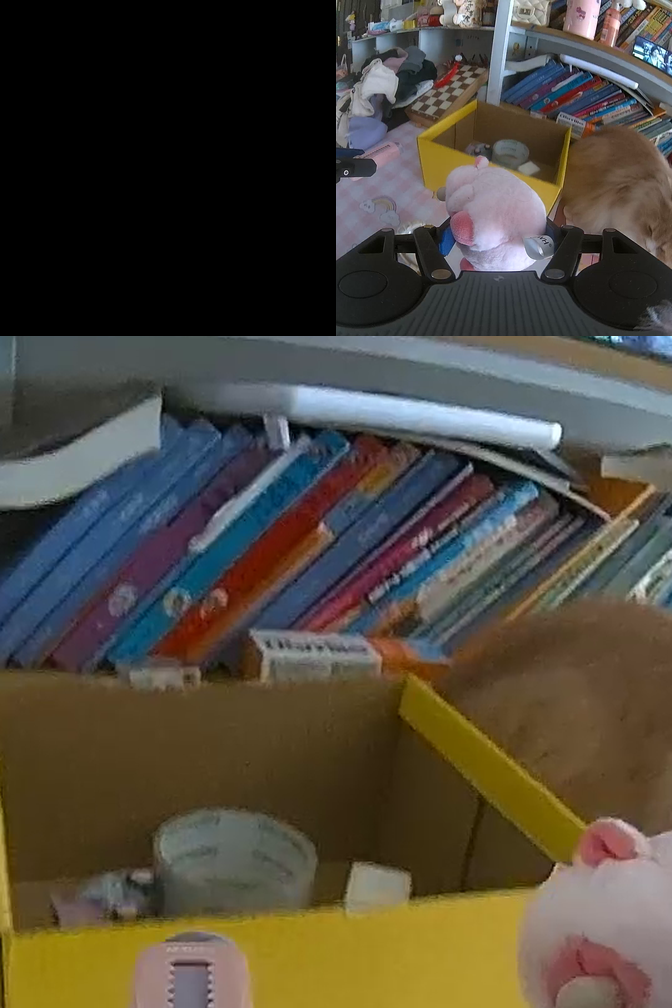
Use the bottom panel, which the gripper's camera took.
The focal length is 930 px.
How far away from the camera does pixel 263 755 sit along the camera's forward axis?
49.5 cm

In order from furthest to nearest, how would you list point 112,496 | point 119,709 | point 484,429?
point 112,496, point 484,429, point 119,709

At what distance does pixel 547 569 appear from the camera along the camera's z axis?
0.739m

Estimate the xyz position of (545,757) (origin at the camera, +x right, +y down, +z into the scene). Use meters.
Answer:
(0.107, 0.041, 0.468)

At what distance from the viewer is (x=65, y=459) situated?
0.575 metres

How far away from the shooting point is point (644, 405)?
29.62 inches

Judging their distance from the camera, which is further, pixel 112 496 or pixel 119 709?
pixel 112 496

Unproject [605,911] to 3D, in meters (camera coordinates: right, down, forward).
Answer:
(0.064, 0.053, 0.206)

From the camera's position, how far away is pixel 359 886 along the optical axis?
0.421 m

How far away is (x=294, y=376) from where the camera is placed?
0.784 meters

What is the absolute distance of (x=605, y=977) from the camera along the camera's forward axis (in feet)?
0.658

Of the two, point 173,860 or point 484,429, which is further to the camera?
point 484,429

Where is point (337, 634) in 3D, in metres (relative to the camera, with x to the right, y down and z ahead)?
(0.001, -0.028, 0.700)

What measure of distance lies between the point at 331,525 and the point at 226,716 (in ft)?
0.799

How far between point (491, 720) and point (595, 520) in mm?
313

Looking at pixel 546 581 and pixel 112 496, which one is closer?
pixel 112 496

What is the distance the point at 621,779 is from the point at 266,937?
0.245 m

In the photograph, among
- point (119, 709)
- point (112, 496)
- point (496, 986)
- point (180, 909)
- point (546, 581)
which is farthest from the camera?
point (546, 581)

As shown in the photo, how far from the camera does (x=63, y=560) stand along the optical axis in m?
0.641

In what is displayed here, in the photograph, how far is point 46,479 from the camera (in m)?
0.575

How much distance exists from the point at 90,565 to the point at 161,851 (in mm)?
276

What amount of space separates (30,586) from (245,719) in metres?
0.244

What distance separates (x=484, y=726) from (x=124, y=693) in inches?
7.44
